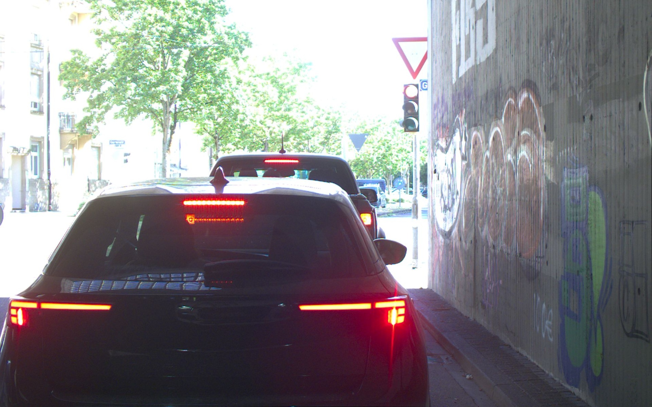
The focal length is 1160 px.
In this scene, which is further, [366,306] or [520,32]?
[520,32]

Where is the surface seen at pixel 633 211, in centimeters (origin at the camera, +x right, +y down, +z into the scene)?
(176, 7, 662)

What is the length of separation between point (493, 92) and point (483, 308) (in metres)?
2.26

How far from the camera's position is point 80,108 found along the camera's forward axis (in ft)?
208

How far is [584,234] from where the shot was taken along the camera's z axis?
778cm

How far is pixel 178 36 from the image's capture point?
176 feet

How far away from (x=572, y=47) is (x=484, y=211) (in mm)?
4125

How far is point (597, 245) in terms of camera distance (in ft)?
24.1

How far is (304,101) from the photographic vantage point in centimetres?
7786

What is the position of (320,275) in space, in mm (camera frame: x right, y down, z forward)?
(-12, 297, 4588)

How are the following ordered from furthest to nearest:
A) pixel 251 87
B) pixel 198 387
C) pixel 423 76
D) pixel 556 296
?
1. pixel 251 87
2. pixel 423 76
3. pixel 556 296
4. pixel 198 387

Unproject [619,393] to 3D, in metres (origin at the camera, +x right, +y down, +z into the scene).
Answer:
(1.74, 1.14, 6.86)

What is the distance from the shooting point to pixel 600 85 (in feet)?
23.7

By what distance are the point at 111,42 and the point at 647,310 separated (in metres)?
52.7

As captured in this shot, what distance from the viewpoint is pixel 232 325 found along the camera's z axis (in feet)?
14.1

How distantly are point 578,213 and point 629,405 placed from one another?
5.22ft

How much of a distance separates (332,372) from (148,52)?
50.5 meters

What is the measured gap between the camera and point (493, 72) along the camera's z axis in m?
11.3

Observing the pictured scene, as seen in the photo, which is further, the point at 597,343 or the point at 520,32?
the point at 520,32

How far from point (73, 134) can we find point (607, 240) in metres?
56.9

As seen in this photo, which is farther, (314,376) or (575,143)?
(575,143)

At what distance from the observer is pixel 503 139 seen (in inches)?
428

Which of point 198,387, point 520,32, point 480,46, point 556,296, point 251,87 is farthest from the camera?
point 251,87
